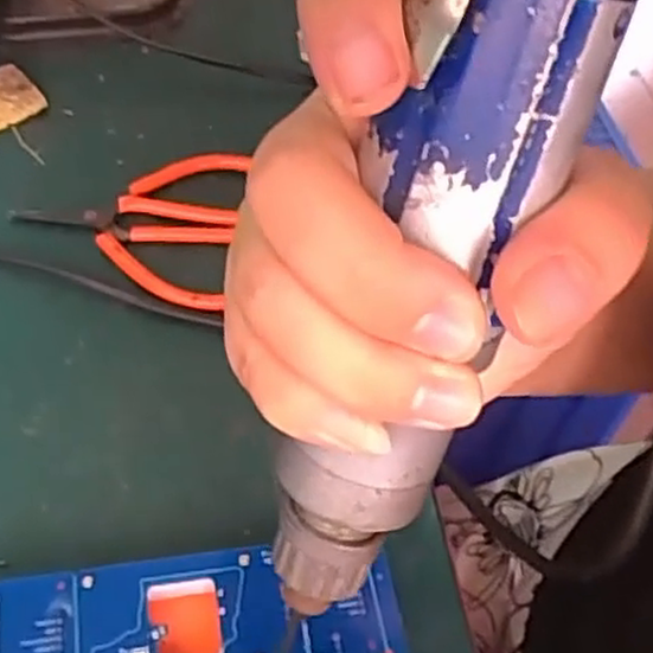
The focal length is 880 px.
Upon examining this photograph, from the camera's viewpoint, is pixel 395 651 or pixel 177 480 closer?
pixel 395 651

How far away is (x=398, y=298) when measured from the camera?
15.1 centimetres

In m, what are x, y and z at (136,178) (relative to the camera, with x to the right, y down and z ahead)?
(-0.085, -0.066, 0.386)

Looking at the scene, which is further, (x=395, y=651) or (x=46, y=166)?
(x=46, y=166)

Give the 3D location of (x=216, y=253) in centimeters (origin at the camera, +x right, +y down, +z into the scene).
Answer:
(-4.7, -3.1, 36.9)

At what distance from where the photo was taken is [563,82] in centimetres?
14.7

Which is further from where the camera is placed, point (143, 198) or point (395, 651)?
point (143, 198)

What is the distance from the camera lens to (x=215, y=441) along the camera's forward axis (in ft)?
1.021

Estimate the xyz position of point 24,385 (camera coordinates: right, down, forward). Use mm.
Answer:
(-112, 22, 321)

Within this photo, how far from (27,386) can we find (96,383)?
25mm

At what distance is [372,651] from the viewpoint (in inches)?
10.26

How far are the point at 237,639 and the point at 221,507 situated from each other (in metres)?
0.052

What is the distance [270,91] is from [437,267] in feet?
1.008

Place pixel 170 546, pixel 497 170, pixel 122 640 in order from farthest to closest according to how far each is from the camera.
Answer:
pixel 170 546 > pixel 122 640 > pixel 497 170

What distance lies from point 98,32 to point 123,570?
0.928 feet

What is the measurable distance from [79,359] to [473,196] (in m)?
0.214

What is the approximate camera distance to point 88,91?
42.2 centimetres

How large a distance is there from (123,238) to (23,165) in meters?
0.065

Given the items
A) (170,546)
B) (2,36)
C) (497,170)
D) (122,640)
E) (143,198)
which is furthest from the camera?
(2,36)

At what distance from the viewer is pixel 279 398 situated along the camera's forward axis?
0.576 ft

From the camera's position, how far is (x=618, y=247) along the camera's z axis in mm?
159

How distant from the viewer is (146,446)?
311 millimetres

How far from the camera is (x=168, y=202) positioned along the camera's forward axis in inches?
14.70
